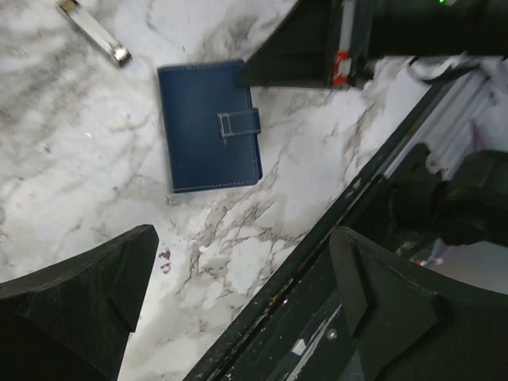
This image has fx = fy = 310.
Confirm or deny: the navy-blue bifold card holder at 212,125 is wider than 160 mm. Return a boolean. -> False
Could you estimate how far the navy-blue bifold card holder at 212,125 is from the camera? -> About 25.8 cm.
